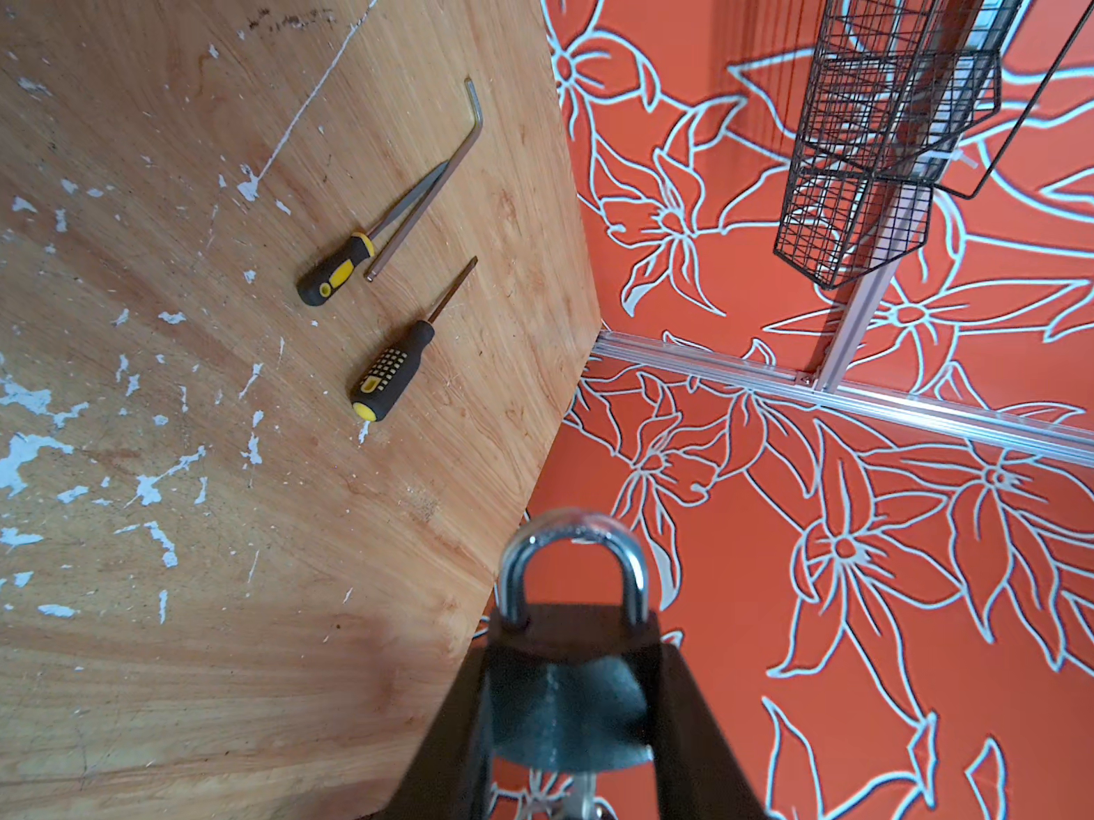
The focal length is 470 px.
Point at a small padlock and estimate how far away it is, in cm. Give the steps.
Pixel: (573, 657)
Endpoints: (564, 772), (582, 511)
Size in pixels = √((582 − 564)² + (772 − 511)²) = 262 px
Actual size ≈ 4.8 cm
Distance from the camera = focal length × actual size ÷ size in pixels = 470 × 4.8 ÷ 262 = 8.6 cm
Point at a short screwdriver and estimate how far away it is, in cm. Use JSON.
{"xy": [383, 384], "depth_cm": 35.0}
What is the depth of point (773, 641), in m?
0.641
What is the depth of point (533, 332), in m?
0.617
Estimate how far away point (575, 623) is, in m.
0.090
